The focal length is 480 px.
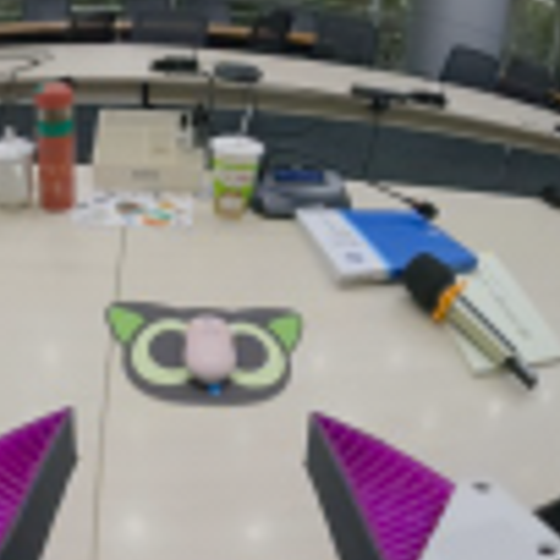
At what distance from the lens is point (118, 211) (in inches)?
32.08

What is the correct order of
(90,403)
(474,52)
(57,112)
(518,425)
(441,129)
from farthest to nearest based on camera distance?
(474,52) → (441,129) → (57,112) → (518,425) → (90,403)

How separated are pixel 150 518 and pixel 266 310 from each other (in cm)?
34.1

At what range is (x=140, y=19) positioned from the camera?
2.68 m

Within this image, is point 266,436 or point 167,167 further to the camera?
point 167,167

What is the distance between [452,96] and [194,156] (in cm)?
217.2

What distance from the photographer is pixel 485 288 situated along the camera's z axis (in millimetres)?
781

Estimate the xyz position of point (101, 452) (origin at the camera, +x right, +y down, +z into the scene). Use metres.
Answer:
(-0.166, 0.172, 0.424)

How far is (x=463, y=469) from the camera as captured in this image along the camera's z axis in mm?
482

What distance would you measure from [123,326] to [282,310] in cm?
21.8

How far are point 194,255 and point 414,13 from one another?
4300mm

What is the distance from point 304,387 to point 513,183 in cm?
335.4

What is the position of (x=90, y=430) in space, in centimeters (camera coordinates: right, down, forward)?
(-18.3, 15.6, 44.0)

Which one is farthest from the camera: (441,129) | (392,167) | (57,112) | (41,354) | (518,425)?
(392,167)

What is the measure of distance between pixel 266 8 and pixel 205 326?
5414 mm

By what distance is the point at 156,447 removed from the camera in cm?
44.4

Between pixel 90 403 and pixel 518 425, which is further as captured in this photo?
pixel 518 425

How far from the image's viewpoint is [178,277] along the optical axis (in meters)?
0.68

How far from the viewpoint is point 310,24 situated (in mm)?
4335

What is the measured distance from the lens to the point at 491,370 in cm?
61.8

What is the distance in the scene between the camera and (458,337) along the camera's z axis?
2.188 ft

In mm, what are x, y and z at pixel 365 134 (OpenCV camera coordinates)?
(516, -828, 2682)

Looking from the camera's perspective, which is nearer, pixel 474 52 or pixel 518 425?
pixel 518 425
